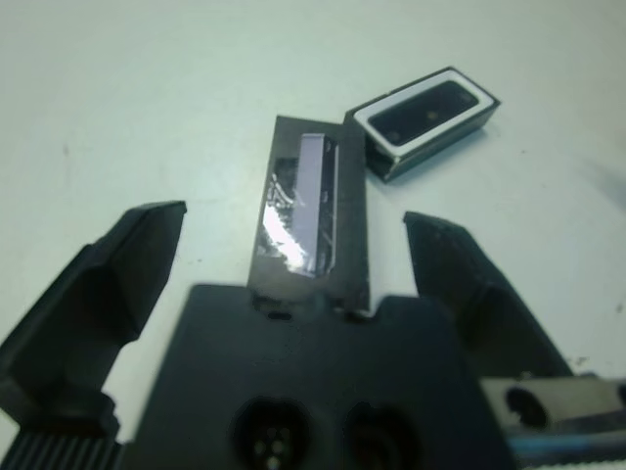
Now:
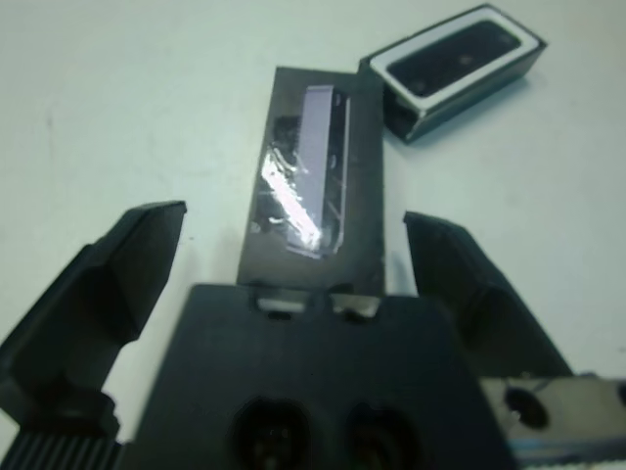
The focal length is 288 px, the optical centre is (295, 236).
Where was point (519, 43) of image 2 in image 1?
[477, 101]
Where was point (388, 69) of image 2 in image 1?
[369, 121]
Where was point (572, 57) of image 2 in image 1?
[524, 111]
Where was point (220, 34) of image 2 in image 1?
[225, 82]
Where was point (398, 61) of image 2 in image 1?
[378, 114]
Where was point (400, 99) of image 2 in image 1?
[379, 147]
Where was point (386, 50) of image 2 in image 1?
[368, 105]
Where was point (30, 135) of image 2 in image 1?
[49, 163]
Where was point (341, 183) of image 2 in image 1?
[332, 215]
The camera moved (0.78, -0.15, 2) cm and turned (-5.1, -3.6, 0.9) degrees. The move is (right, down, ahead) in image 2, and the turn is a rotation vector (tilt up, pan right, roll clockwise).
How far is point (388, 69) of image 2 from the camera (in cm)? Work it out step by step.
Match in image 1: (369, 121)
Lens distortion: small
Without the rotation = (369, 121) rotated by (5.1, 3.6, -0.9) degrees = (390, 86)
Shift in y = 86 − 69 = 17 px
Pixels from centre = 86 − 236 = -150 px
Depth = (focal length × move down − pixels from centre × move ahead) / shift = (288 × (-0.15) − (-150) × 2) / 17 = (-43.2 − (-300)) / 17 = 256.8 / 17 = 15.1 cm
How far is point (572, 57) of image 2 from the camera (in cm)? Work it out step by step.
Match in image 1: (524, 111)
Lens distortion: too large to triangulate
Depth by eye ≈ 18.7 cm
